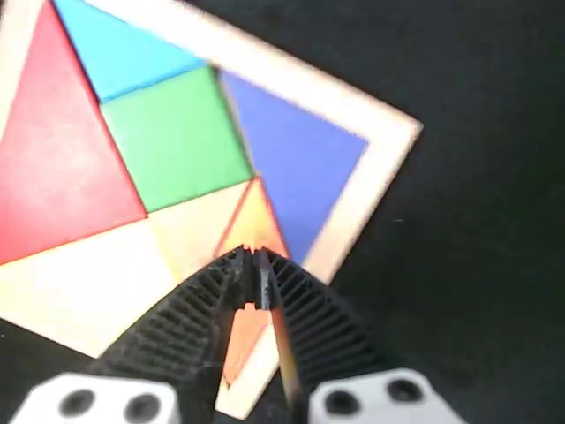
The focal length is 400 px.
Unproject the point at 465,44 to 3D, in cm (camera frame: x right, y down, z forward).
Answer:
(5.8, -5.0, 12.4)

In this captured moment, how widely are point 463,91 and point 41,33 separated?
0.439 feet

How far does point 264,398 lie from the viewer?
0.532ft

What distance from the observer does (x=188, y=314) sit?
0.099 metres

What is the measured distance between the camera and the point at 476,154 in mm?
133

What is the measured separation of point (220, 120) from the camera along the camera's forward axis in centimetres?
13.2

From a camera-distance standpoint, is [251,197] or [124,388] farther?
[251,197]

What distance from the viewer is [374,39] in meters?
0.124

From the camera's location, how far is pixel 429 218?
13.9cm

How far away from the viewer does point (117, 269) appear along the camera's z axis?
149 mm

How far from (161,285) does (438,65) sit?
121 mm

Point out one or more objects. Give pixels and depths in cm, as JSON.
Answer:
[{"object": "small orange triangle", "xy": [253, 222], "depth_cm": 14.1}]

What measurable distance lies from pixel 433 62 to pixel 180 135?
0.275 feet

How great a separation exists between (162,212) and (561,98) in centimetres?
13.6

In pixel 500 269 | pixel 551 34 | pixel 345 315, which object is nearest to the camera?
pixel 345 315

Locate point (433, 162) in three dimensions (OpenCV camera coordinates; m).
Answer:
(0.052, -0.015, 0.134)

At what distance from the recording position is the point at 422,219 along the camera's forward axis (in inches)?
5.47

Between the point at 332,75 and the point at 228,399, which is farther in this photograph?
the point at 228,399
